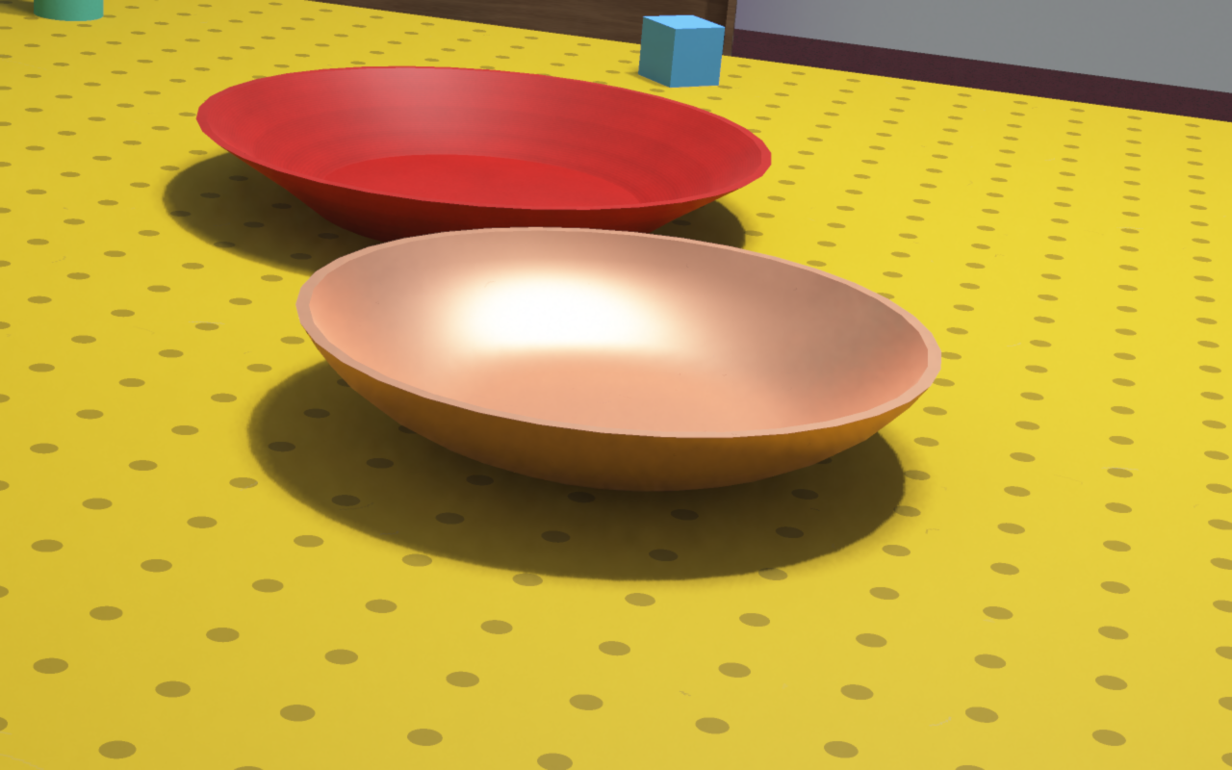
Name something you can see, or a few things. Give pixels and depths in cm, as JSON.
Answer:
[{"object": "plate", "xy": [479, 149], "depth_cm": 74.9}]

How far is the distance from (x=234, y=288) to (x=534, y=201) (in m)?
0.12

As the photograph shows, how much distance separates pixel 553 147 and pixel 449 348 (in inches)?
8.29

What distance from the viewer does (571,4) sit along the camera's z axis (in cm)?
279.8

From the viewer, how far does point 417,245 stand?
56.5 cm

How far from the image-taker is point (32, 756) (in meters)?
0.37

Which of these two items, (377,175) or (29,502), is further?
(377,175)

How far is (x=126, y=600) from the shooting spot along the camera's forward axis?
1.395ft

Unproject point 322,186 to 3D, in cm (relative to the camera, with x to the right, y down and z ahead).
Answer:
(-8.0, -5.4, 62.3)

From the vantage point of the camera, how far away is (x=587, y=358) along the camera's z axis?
56.5 centimetres

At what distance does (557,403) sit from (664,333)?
5.1cm

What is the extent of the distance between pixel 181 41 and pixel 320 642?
0.52m

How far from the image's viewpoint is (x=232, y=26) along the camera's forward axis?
92.6cm

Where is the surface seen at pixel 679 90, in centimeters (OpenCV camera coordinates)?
(2.5, -11.4, 88.6)

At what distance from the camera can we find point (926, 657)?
0.43 m

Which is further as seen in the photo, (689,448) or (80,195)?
(80,195)

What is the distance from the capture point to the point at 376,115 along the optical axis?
0.75 m
